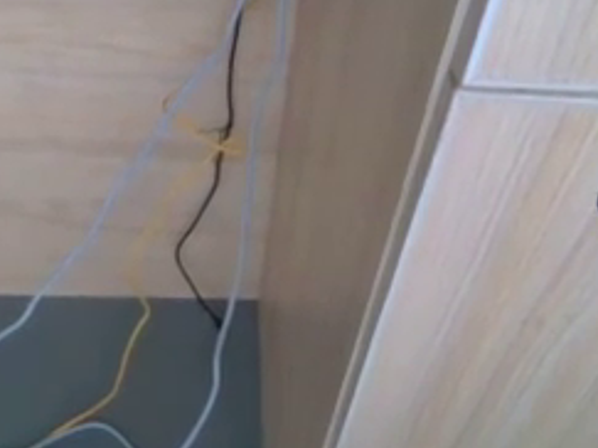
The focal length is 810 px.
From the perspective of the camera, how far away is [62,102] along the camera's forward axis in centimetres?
102.2

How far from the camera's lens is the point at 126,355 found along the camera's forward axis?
1.23 m

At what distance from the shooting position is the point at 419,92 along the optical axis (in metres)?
0.46

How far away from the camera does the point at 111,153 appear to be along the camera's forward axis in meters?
1.09

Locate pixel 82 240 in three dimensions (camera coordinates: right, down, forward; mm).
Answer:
(-320, 28, 1208)

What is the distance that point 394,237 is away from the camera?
46.7 centimetres

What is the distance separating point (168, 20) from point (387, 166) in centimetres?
51.7

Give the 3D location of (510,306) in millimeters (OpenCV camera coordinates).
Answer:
(116, 47, 468)

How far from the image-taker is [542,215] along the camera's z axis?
418mm

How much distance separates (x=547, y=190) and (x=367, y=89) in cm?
19.5

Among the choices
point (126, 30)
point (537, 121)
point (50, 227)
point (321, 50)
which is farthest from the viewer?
point (50, 227)

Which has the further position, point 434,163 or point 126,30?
point 126,30

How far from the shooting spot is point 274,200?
1084 mm

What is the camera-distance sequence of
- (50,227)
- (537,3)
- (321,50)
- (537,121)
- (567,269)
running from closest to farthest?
(537,3) → (537,121) → (567,269) → (321,50) → (50,227)

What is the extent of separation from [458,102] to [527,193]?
74 mm

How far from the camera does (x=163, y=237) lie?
3.963 ft

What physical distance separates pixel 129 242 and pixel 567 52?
37.55 inches

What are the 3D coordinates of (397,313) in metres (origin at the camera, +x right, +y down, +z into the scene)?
(0.055, 0.053, 0.478)

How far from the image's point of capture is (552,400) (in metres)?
0.54

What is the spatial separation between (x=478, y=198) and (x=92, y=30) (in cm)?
67.3

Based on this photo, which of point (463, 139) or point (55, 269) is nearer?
point (463, 139)

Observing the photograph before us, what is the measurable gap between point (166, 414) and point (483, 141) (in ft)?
3.00

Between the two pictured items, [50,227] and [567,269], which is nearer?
[567,269]
